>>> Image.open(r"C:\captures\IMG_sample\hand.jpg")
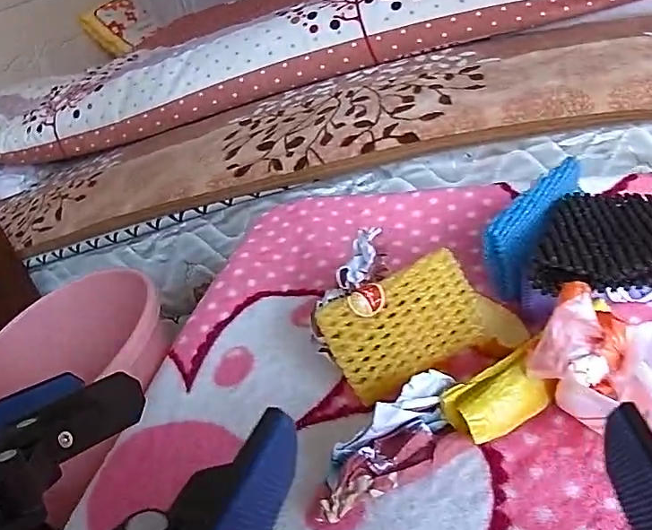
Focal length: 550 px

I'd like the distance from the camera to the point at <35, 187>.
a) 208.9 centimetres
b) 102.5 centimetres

b)

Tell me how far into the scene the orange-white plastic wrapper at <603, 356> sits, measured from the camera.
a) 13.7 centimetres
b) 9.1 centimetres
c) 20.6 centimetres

c)

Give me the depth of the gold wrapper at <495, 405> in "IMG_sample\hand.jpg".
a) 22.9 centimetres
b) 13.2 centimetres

a)

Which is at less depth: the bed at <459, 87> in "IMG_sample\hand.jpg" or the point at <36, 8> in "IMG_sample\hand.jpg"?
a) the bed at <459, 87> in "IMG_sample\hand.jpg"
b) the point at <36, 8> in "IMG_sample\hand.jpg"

a)

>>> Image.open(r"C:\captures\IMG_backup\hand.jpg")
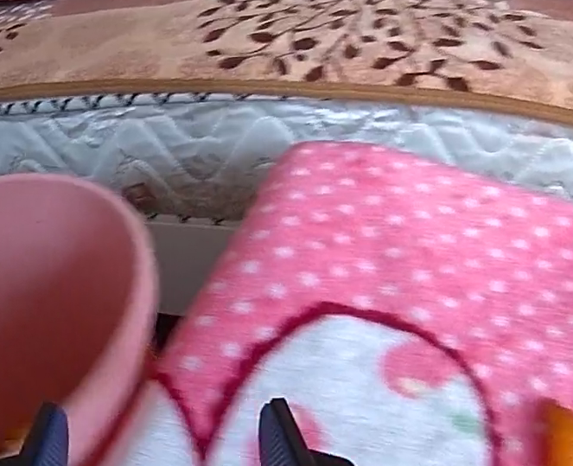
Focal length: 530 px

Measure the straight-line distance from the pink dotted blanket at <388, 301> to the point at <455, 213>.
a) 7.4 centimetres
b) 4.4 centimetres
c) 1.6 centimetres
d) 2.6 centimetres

a)

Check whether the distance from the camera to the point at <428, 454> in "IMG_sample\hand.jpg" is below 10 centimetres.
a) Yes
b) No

b)

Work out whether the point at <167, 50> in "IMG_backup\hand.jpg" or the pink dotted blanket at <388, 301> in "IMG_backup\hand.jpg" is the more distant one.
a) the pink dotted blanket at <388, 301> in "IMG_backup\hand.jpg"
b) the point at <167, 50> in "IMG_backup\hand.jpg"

b)

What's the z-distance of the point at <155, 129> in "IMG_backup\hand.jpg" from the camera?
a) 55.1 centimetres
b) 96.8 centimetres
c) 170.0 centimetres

a)

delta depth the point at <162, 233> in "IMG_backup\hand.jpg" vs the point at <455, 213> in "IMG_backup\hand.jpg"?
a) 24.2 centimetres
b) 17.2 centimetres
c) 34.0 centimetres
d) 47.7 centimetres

c)

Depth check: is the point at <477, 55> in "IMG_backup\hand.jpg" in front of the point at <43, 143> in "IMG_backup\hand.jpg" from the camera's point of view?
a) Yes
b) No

a)

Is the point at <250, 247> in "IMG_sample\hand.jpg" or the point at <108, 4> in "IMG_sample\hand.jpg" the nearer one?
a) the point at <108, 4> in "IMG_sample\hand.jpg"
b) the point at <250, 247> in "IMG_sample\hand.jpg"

b)

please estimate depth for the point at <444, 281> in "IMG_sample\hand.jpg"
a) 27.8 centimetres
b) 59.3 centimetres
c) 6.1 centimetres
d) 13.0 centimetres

a)

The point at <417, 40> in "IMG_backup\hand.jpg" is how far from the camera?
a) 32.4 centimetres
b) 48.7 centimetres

b)

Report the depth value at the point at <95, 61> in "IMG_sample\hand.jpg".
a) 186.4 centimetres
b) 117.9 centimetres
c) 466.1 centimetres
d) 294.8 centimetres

a)

